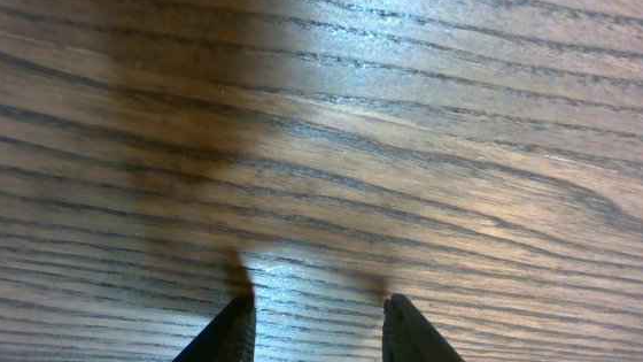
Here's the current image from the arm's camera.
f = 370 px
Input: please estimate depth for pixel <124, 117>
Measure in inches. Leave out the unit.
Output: 2.9
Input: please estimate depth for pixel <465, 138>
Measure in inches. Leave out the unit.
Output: 3.5
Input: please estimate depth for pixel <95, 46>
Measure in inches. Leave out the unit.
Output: 2.7
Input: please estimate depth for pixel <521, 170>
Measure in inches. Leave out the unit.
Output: 3.8
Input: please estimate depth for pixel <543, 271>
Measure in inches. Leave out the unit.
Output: 4.3
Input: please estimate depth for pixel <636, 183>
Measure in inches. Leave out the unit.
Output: 4.1
